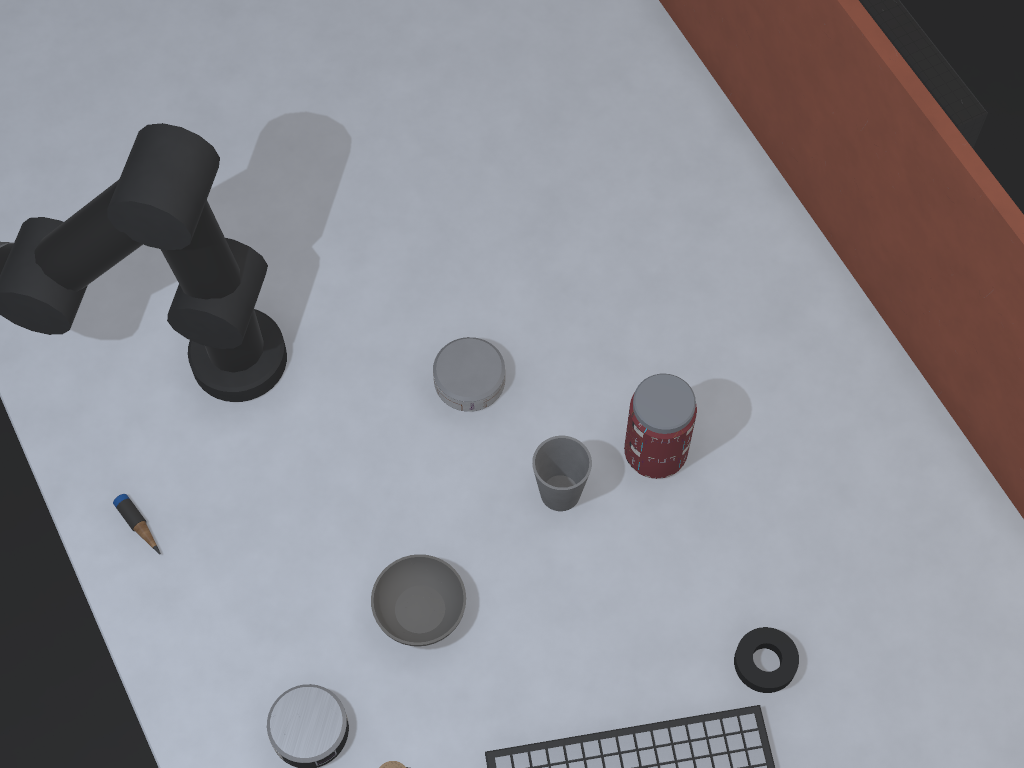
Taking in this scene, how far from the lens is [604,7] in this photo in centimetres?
226.5

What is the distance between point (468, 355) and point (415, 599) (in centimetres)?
29.8

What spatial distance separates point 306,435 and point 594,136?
546 millimetres

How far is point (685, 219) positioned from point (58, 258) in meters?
0.78

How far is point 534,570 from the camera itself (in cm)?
190.9

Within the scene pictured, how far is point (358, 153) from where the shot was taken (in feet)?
7.09

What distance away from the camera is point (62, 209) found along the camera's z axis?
2126mm

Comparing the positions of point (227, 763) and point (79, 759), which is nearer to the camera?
point (227, 763)

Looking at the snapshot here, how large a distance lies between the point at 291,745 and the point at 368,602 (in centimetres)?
18.8

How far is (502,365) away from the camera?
1987mm

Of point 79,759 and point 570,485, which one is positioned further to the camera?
point 79,759

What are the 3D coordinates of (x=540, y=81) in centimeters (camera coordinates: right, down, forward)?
(3.7, -39.5, 221.1)

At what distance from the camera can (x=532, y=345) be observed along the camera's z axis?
2.04 m

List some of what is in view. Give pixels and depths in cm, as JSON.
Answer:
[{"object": "cup", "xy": [561, 471], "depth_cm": 194.9}, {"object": "can", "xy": [469, 374], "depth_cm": 198.1}]

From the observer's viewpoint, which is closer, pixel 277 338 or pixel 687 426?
pixel 687 426

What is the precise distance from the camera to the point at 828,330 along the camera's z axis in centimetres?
204.5

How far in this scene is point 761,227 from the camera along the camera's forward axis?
2.11 metres

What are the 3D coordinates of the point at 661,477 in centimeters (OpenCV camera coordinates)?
(17.2, 10.8, 195.0)
